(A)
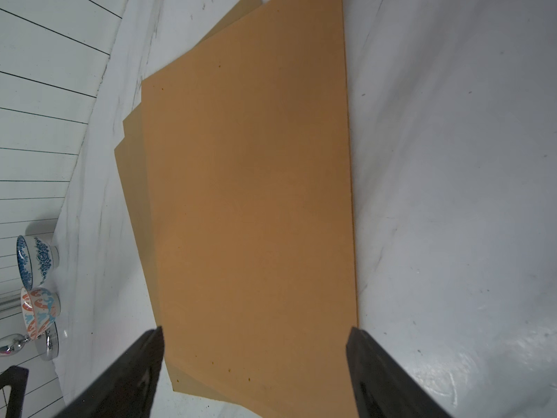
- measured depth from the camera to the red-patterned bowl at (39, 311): 19.4 in.
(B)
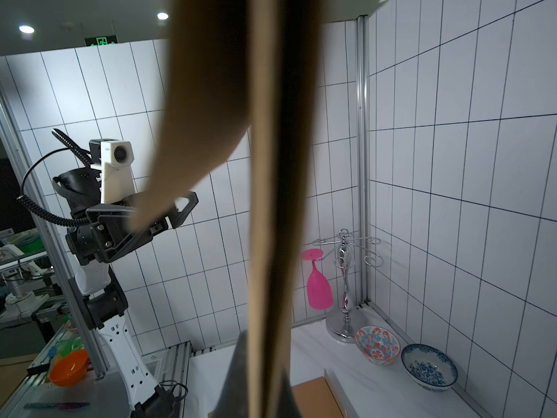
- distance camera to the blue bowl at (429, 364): 27.1 in.
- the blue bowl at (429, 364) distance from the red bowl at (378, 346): 5.0 in.
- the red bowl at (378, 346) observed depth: 29.9 in.
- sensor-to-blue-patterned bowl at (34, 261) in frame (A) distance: 18.0 in.
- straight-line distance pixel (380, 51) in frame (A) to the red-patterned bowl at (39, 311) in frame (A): 30.8 in.
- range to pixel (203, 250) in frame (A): 10.1 in.
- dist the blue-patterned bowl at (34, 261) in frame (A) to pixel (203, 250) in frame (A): 19.5 in.
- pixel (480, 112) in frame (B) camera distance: 19.9 in.
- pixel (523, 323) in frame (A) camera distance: 5.4 in.
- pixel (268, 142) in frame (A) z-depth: 8.0 in.
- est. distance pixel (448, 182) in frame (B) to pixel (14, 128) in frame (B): 43.3 in.
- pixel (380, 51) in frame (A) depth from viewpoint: 6.3 in.
